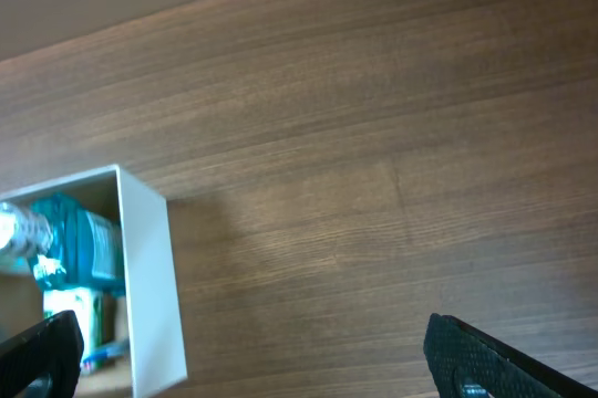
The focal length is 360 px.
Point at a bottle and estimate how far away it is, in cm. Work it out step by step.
Position in the image: (68, 241)
Edges: (49, 289), (55, 194)
Apparent span = sqrt((55 - 49)^2 + (289 - 194)^2) = 95 px
Physical span ≈ 7.2 cm
Distance = focal length * physical span / apparent span = 360 * 7.2 / 95 = 27.3 cm
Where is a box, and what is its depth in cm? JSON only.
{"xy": [109, 191], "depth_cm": 34.4}
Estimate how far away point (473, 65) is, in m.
0.394
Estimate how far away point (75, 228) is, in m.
0.275
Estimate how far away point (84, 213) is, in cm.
29.1
